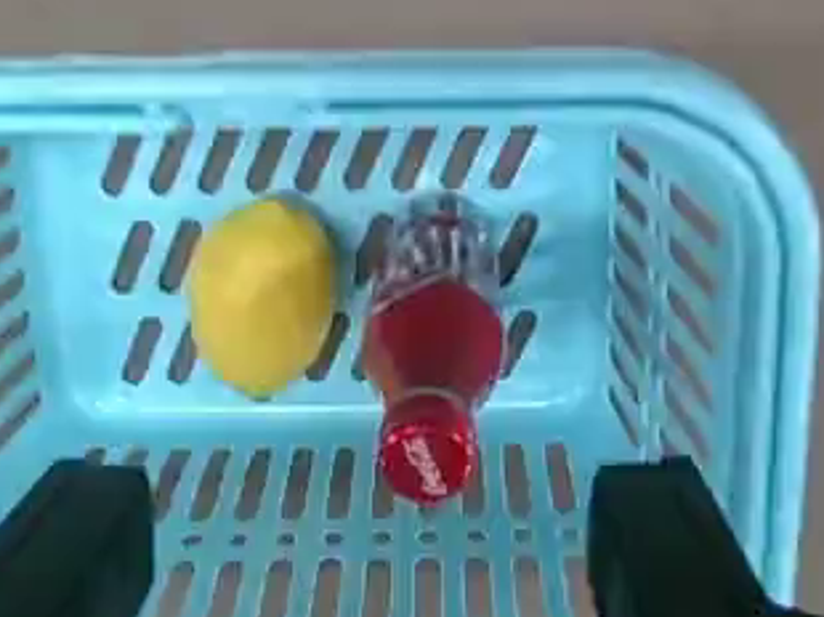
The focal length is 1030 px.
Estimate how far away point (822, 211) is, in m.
0.470
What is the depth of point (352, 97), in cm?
27.4
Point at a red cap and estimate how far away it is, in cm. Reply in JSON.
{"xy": [426, 440], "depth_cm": 29.0}
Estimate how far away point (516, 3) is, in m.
0.447
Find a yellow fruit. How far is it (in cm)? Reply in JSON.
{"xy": [261, 277], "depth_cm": 41.9}
